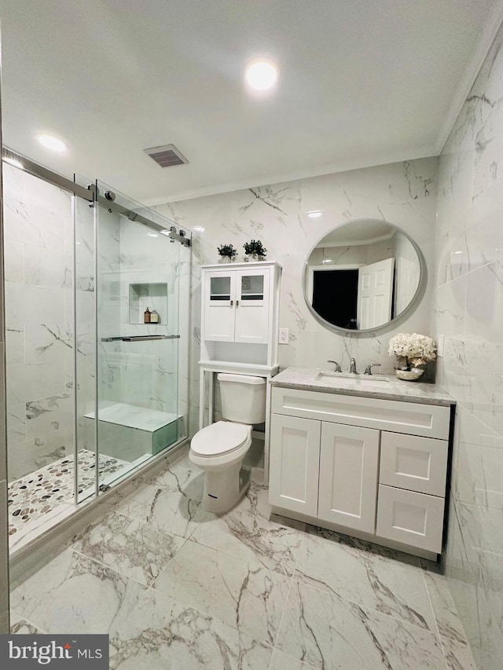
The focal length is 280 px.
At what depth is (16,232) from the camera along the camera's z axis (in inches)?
80.9

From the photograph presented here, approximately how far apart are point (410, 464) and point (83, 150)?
289 centimetres

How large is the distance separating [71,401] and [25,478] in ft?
2.03

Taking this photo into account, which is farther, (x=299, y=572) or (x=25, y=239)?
(x=25, y=239)

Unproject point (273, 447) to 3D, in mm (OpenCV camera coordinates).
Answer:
(141, 708, 1752)

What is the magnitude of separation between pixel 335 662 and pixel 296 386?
113cm

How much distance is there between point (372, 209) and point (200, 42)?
4.66 ft

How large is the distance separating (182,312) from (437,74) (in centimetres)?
230

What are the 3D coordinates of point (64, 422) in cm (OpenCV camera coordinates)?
(-161, 75, 240)

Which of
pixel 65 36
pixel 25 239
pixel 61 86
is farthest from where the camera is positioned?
pixel 25 239

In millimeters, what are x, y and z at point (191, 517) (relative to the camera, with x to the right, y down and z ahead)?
(-381, 1155, 1762)

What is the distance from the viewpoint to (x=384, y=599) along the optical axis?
1.29m

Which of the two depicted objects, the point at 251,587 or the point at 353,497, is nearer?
the point at 251,587

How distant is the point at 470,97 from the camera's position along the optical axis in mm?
1337

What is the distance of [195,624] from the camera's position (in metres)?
1.17

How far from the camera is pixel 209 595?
1281 millimetres

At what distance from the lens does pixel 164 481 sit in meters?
2.16

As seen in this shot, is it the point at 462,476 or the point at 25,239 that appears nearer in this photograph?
the point at 462,476

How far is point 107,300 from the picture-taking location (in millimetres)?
2010

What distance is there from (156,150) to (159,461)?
2363 mm

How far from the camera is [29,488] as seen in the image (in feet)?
6.51

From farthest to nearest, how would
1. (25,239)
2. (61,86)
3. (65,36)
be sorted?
(25,239)
(61,86)
(65,36)

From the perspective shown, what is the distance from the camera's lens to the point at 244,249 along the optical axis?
7.93 ft
